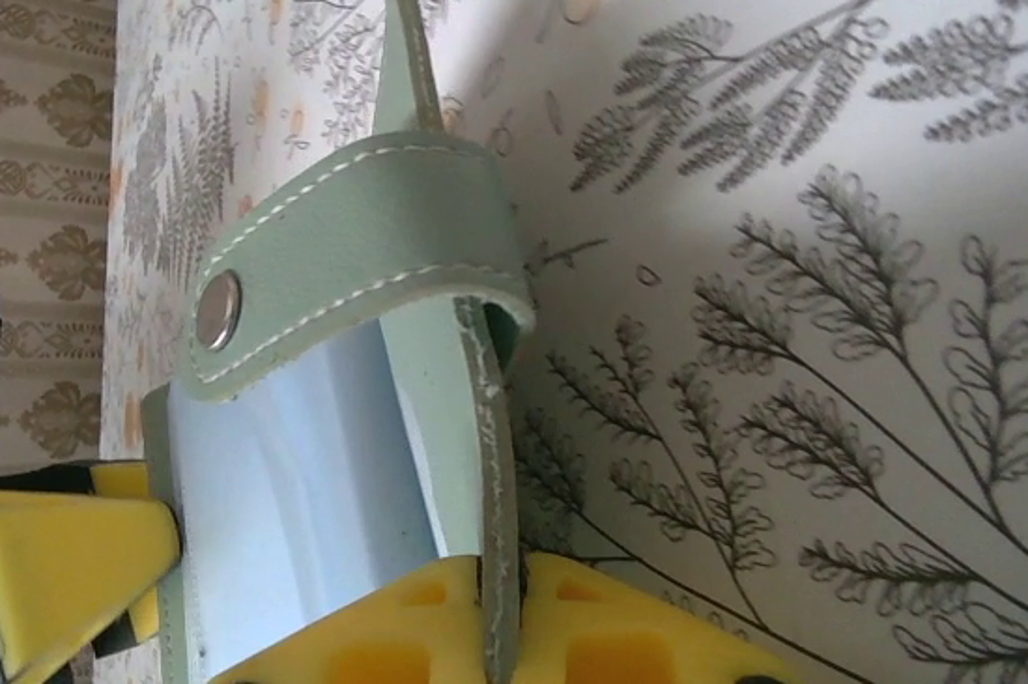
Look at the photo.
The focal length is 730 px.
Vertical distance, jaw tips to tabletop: 21 millimetres
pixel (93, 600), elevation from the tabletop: 56 millimetres
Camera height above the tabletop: 77 millimetres
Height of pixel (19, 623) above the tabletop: 70 millimetres
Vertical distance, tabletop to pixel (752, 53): 0 millimetres
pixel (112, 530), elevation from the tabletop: 52 millimetres
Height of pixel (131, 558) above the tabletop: 48 millimetres
